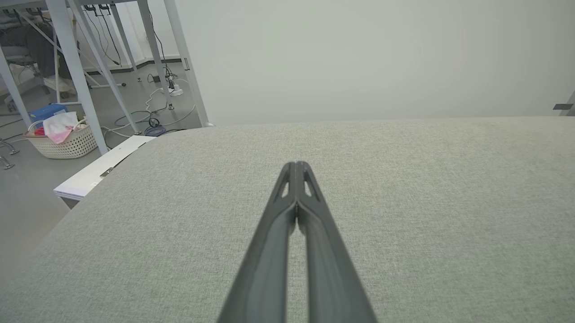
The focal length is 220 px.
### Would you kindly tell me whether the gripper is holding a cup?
No, the gripper isn't holding a cup.

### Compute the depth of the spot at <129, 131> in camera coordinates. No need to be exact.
It's about 1332 mm away.

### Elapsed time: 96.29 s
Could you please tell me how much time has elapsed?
The elapsed time is 96.29 s.

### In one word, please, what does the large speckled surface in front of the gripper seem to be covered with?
Fabric

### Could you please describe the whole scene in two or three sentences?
A pair of dark grey gripper fingers points forward over a wide, empty surface with a speckled grey, fabric-like look, and a plain pale panel or wall stands behind it. To the left, a light-coloured basket holding blue, pink and white items sits on a grey floor. Metal legs and loose cables can be seen in the background on that side.

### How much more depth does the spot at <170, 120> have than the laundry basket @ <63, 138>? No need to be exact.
Depth difference is 438 mm.

